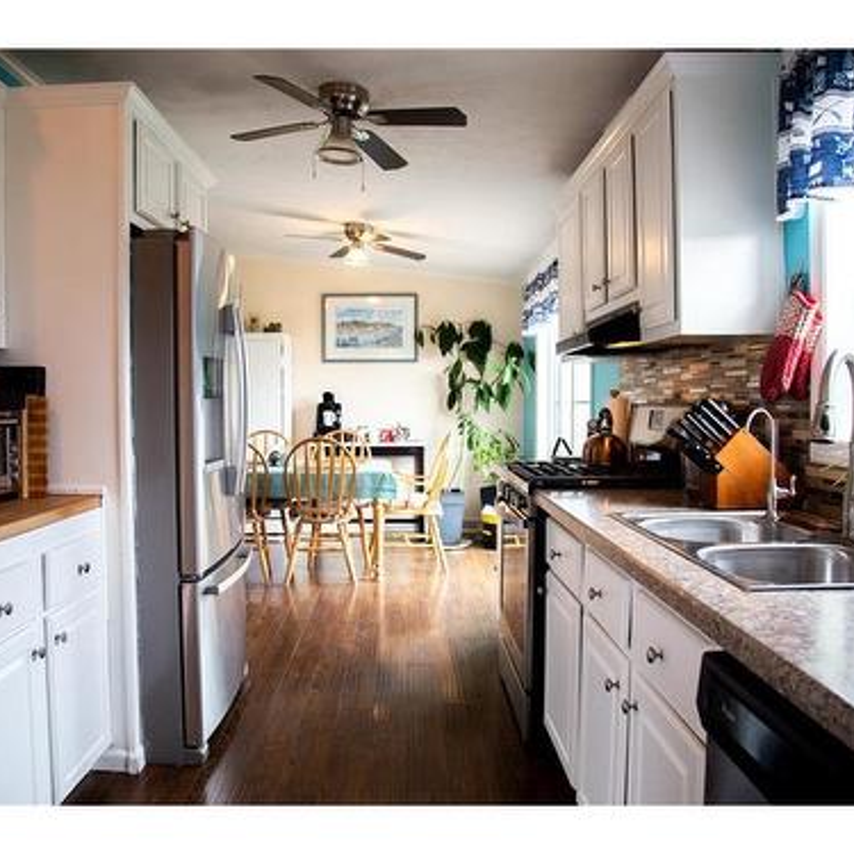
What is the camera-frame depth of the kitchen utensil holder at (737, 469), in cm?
172.4
